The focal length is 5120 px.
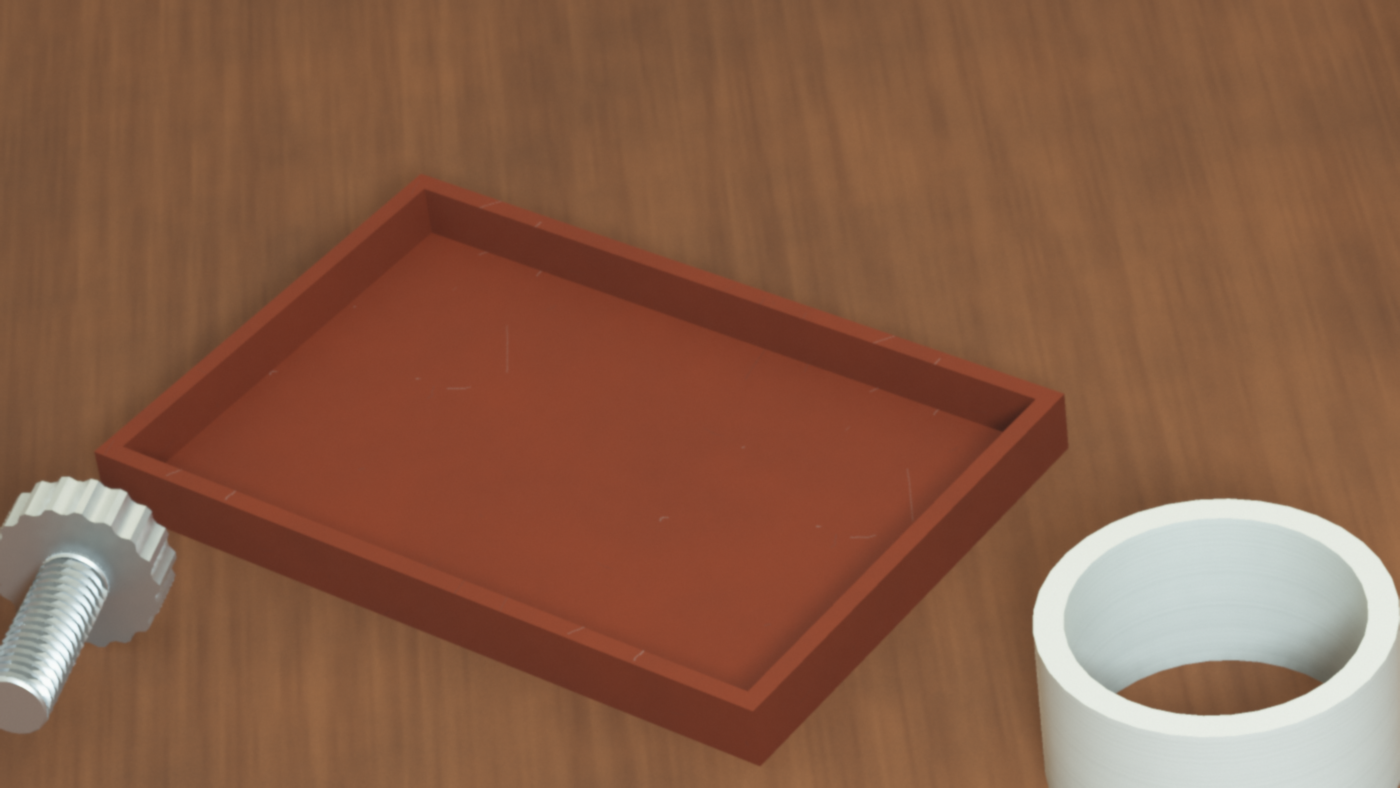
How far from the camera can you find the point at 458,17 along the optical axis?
1616 mm

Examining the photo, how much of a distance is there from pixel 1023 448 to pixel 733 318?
110 millimetres

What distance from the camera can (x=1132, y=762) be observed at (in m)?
1.257

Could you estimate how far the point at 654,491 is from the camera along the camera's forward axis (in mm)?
1413

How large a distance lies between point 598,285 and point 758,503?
4.47 inches

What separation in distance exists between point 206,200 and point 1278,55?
1.075 feet

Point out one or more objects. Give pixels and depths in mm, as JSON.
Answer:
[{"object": "bolt", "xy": [73, 587], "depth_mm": 1360}]

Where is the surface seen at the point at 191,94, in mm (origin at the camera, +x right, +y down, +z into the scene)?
(-159, -93, 1598)

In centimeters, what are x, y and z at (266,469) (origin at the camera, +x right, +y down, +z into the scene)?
(-12.2, 2.1, 143.8)

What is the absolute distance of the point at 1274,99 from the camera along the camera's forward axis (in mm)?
1535

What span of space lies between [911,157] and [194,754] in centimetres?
31.4

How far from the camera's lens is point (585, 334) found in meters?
1.473

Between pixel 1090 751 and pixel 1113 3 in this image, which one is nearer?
pixel 1090 751

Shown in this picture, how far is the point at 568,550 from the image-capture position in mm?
1396

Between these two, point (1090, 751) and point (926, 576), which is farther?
point (926, 576)

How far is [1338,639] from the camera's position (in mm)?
1310

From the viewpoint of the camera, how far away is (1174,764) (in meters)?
1.251
